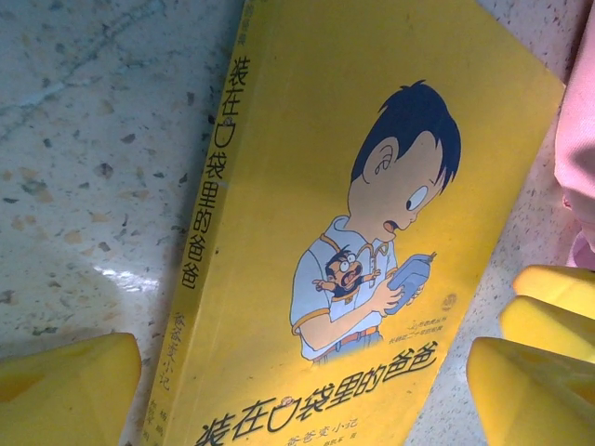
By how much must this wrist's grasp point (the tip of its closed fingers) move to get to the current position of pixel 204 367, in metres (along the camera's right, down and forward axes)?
(-0.028, 0.007, 0.010)

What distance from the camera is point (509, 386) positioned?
0.250 feet

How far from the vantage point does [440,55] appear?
108 millimetres

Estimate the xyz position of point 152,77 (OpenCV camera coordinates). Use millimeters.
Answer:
(-32, -32, 80)

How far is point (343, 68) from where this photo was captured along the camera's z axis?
9.1 centimetres

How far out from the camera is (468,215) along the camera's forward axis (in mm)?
151

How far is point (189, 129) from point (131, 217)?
0.03 meters

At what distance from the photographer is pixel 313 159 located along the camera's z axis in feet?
0.32

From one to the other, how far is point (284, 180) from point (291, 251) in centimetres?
2.2

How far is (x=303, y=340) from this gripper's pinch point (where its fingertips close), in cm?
3.1

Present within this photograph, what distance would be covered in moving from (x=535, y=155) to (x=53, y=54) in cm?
18.1

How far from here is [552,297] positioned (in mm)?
181

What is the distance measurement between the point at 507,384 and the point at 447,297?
9.6 centimetres

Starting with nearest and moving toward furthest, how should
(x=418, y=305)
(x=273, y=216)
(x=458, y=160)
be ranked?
(x=273, y=216) → (x=458, y=160) → (x=418, y=305)

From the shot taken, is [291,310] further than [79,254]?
Yes

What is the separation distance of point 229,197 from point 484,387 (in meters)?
0.08

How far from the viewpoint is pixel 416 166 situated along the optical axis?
0.12 m

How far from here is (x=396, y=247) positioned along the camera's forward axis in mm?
133

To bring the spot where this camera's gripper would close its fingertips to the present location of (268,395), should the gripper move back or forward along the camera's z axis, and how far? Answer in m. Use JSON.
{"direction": "forward", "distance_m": 0.031}

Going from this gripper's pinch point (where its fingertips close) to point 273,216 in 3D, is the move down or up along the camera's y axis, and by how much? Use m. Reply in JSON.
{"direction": "up", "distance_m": 0.036}

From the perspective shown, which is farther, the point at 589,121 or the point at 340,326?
the point at 589,121

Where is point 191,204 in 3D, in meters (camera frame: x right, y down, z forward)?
(-0.028, -0.005, 0.097)

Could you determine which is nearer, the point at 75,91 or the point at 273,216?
the point at 75,91

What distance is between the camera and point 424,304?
16.0 centimetres

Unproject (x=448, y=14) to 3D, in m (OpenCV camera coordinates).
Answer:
(0.043, -0.060, 0.103)

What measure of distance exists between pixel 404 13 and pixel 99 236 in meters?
0.10

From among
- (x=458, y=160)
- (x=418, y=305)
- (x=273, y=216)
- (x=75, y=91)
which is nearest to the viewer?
(x=75, y=91)
